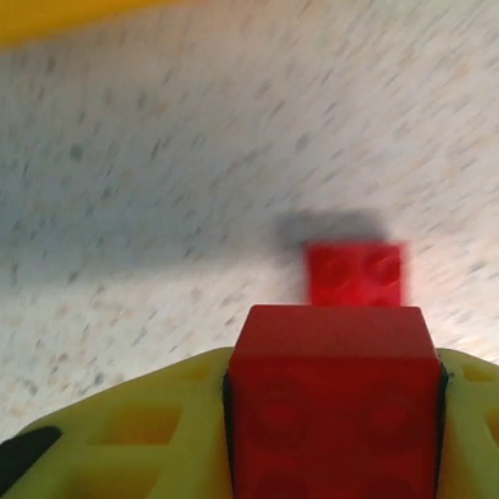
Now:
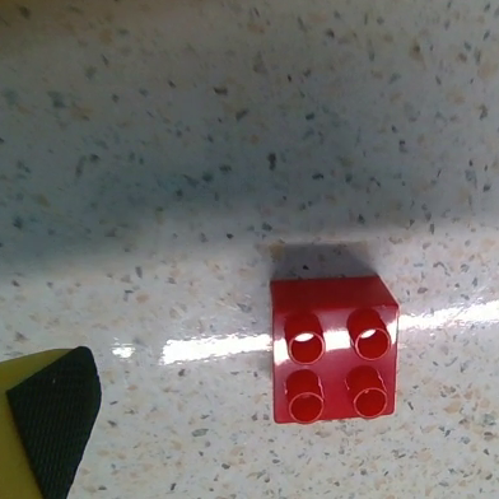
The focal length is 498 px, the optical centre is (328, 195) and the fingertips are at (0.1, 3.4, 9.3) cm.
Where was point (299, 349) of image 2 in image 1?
[333, 279]
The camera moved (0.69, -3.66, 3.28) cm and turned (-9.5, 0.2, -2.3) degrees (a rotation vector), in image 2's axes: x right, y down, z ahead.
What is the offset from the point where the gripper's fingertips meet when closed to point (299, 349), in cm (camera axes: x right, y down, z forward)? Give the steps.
In image 1: (333, 279)
Lens distortion: small
Corrected for the turn = (333, 279) rotated by (9.5, -0.2, 2.3) degrees = (330, 196)
Disparity in y = 196 - 349 = -153 px
Pixels from centre = 196 - 195 = 1 px
Depth = (focal length · move down - pixels from centre · move ahead) / disparity = (498 · (-3.66) - 1 · 3.28) / (-153) = (-1822.68 - 3.28) / (-153) = -1825.96 / (-153) = 11.9 cm
Right of the camera = (x - centre x) · depth / focal length = (299 - 328) · 11.9 / 498 = -0.7 cm
Down from the camera = (y - centre y) · depth / focal length = (349 - 195) · 11.9 / 498 = 3.7 cm
Offset = (right, down, depth) - fingertips = (-0.7, 3.7, 11.9) - (0.1, 3.4, 9.3) = (-0.8, 0.3, 2.6) cm
Between the fingers? no
